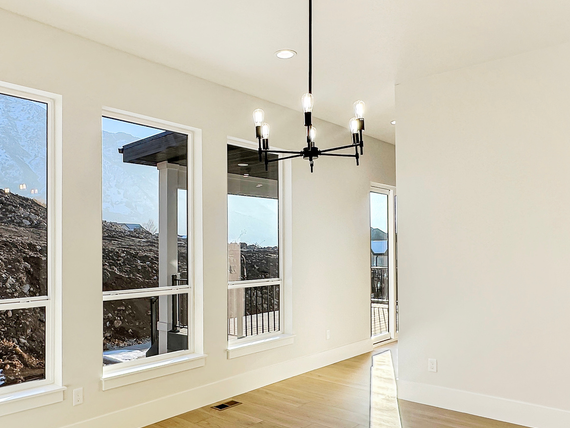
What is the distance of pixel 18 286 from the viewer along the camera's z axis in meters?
2.97

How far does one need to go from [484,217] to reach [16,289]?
355cm

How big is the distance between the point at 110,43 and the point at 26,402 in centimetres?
253

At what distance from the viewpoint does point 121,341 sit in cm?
354

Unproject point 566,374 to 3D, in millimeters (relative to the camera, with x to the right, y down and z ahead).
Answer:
(2039, 1186, 3672)

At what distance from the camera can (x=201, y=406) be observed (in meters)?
3.98

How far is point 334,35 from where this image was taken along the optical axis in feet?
11.8

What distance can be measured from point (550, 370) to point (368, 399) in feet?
4.73

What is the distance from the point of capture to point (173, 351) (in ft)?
13.0

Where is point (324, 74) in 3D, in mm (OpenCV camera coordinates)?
(313, -1170, 4332)

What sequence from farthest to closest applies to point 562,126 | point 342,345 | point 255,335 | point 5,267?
point 342,345 > point 255,335 > point 562,126 > point 5,267

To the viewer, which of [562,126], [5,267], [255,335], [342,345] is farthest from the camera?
[342,345]

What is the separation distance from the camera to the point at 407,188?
4496 millimetres

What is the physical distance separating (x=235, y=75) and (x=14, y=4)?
1.81 meters

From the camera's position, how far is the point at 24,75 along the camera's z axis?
3052 mm

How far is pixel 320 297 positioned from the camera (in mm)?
5567

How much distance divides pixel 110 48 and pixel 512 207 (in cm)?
329

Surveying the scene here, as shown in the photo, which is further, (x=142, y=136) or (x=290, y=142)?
(x=290, y=142)

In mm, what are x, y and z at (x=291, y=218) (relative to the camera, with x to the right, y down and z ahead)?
(45, 60, 5238)

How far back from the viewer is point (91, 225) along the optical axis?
3.31 metres

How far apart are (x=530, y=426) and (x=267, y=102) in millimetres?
3654

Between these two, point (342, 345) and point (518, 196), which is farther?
point (342, 345)

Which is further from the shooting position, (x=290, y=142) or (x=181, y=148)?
(x=290, y=142)
